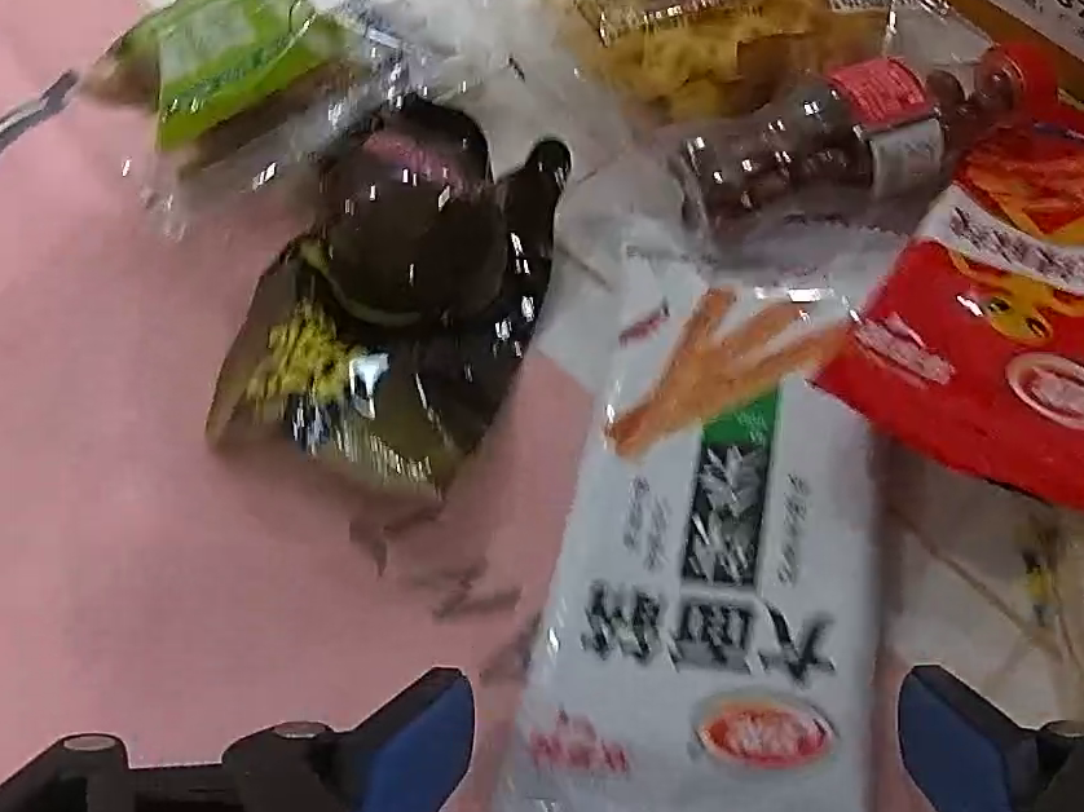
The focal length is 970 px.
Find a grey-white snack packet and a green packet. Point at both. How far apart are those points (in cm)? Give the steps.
Grey-white snack packet: pixel (691, 727), depth: about 15.8 cm
Green packet: pixel (238, 39), depth: about 17.8 cm
Gap in the image plane: about 16.6 cm
Depth gap = 17.8 - 15.8 = 2.0 cm
Straight-line distance = sqrt(gap in the image plane^2 + depth gap^2) = sqrt(16.6^2 + 2.0^2) = 16.7 cm
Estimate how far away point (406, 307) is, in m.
0.191
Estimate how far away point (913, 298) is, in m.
0.178
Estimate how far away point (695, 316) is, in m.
0.196
